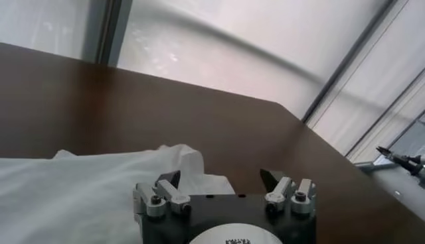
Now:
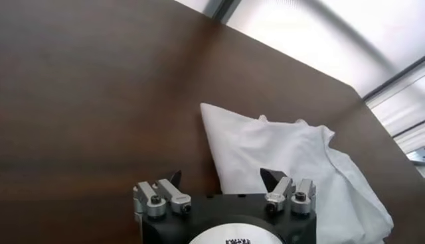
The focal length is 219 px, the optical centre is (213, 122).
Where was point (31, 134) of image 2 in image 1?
out of view
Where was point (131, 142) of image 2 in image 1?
out of view
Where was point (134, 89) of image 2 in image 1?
out of view
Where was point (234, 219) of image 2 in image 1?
on the gripper
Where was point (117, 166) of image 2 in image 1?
out of view
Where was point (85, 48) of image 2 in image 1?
out of view
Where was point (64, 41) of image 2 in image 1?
out of view
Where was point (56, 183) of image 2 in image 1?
out of view
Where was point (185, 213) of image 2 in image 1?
on the gripper
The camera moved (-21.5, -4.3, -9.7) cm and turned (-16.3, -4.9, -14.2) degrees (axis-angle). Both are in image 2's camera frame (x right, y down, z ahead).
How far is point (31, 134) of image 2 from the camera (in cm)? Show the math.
Match in image 1: out of view, so can't triangulate
Depth ~ 24.4 cm
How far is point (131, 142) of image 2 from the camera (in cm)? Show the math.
Match in image 1: out of view, so can't triangulate
Depth ~ 30.4 cm
